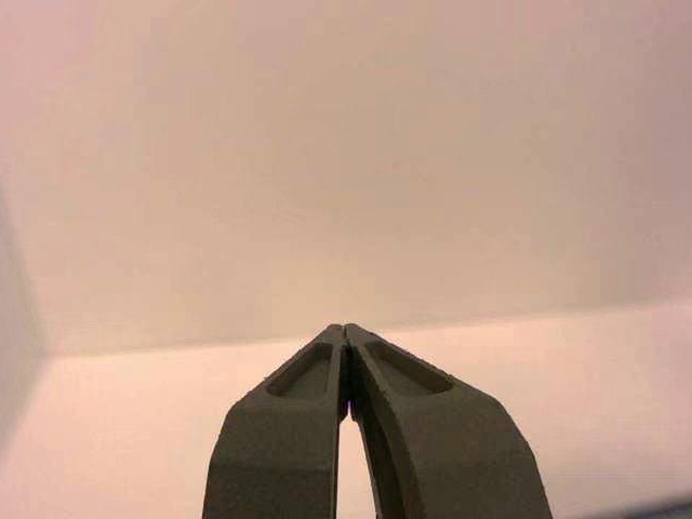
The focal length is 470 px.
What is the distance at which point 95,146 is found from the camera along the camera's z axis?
48.3 cm

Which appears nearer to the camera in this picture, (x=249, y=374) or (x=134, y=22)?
(x=134, y=22)

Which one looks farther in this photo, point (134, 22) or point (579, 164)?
point (579, 164)

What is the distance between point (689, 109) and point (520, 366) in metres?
0.393

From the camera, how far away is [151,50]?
45.1 centimetres

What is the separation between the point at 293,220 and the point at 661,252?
569mm

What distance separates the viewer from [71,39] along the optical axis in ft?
1.419

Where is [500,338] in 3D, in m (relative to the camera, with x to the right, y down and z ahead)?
(0.223, 0.116, 0.700)

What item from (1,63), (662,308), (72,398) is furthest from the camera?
(662,308)

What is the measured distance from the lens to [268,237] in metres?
0.577

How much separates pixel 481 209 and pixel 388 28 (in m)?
0.258

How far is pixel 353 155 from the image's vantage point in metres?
0.549

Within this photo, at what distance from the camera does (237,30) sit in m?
0.458

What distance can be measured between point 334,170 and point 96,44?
27.6 cm

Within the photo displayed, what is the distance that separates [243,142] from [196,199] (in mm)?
88

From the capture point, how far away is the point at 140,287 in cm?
57.3

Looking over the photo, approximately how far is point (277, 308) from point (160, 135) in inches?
10.51

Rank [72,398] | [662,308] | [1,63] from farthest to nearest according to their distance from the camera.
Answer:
1. [662,308]
2. [72,398]
3. [1,63]

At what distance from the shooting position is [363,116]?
1.735ft

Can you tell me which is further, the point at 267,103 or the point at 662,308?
the point at 662,308

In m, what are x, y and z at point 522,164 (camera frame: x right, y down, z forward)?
(0.222, -0.120, 0.608)

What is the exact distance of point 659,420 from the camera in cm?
58.8

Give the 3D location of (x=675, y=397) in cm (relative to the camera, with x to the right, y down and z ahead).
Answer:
(41.7, 17.6, 61.9)
